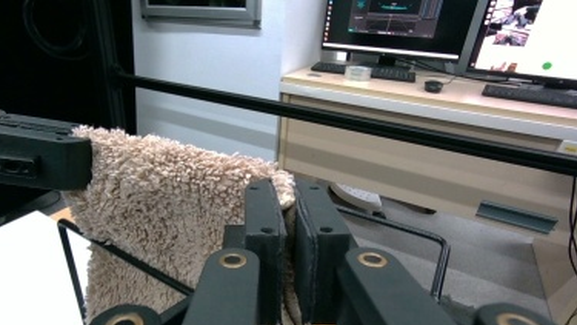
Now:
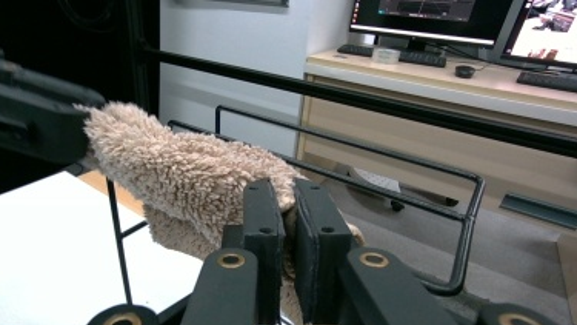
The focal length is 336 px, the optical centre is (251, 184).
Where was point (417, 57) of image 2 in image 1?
[388, 73]
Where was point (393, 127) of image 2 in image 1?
[369, 141]
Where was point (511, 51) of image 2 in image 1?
[475, 65]
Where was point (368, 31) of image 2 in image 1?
[340, 48]
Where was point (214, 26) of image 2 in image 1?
[188, 49]
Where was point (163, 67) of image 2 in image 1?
[139, 91]
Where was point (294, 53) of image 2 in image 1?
[269, 73]
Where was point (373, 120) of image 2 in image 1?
[349, 136]
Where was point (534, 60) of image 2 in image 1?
[497, 73]
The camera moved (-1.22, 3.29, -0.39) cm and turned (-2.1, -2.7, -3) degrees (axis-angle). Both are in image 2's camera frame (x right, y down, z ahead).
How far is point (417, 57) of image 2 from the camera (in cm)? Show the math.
In image 1: (388, 73)
Lens distortion: small
With the camera's turn undone = (388, 73) rotated by (2.1, 2.7, 3) degrees = (415, 65)
Shift in y = 65 - 57 = 8 px, too small to triangulate
Depth ≈ 134.9 cm
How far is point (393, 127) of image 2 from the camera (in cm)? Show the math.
In image 1: (369, 141)
Lens distortion: small
With the camera's turn undone = (369, 141) rotated by (2.1, 2.7, 3) degrees = (390, 134)
Shift in y = 134 - 127 = 7 px, too small to triangulate
Depth ≈ 129.8 cm
